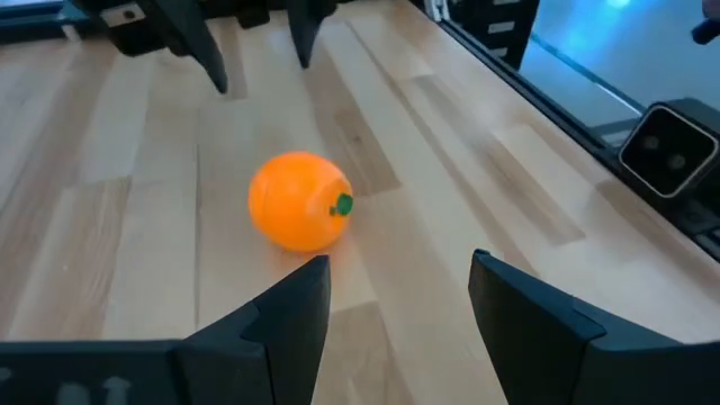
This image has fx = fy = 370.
<question>Give me the width of the fruit, please.</question>
<answer>About 5.7 centimetres.</answer>
<question>What distance separates the fruit from the camera?</question>
<answer>About 18.4 centimetres.</answer>
